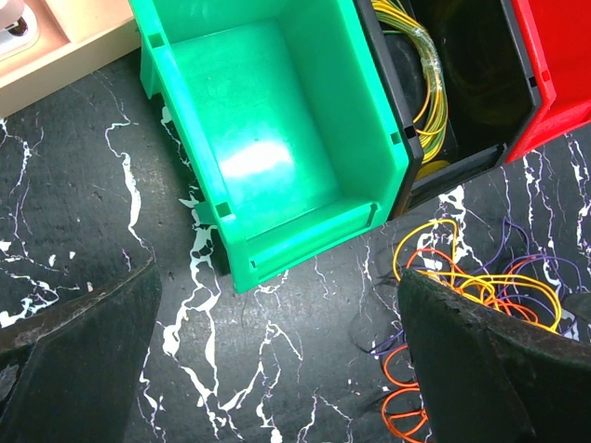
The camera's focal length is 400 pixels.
The green bin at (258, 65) - right of the hand or not? Answer yes or no. -> no
Quick check: fingertips to the green bin, along the approach axis, how far? Reply in plain English. -> Estimated 192 millimeters.
